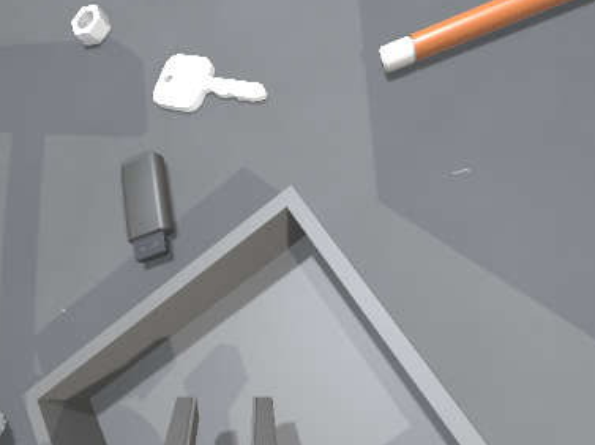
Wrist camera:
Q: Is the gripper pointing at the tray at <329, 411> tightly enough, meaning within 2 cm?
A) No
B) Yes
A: A
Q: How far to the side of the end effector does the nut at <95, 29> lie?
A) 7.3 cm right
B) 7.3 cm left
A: B
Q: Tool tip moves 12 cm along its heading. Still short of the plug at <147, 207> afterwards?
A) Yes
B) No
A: B
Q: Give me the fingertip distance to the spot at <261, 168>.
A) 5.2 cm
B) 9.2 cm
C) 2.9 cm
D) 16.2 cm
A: B
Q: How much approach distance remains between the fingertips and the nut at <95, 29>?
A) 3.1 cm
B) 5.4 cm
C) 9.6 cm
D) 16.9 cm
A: D
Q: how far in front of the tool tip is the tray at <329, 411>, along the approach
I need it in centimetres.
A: 0.5 cm
